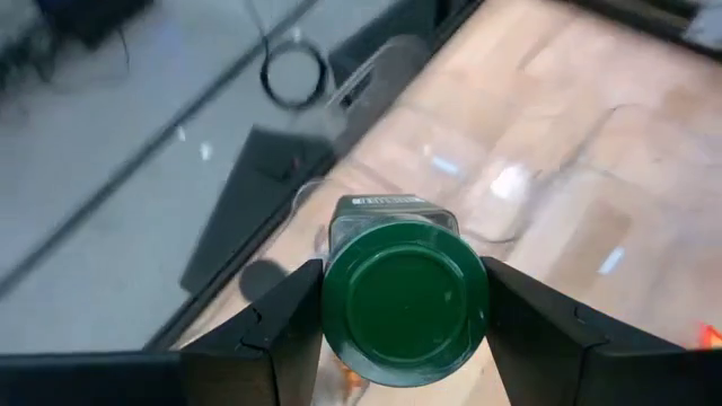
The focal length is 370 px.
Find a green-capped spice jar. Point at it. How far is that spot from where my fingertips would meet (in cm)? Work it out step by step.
Where the fingertips would meet: at (398, 270), depth ≈ 11.0 cm
Green-capped spice jar: at (404, 302), depth ≈ 8.5 cm
Ahead = object depth - fingertip depth = 8.5 - 11.0 = -2.5 cm
Right of the fingertips ≈ -0.1 cm
Down from the fingertips ≈ 0.3 cm
Total distance = √(ahead² + right² + down²) = √((-2.5)² + (-0.1)² + 0.3²) = 2.5 cm
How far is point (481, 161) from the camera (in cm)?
48.9
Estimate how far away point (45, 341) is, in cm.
126.2
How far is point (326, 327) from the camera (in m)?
0.088
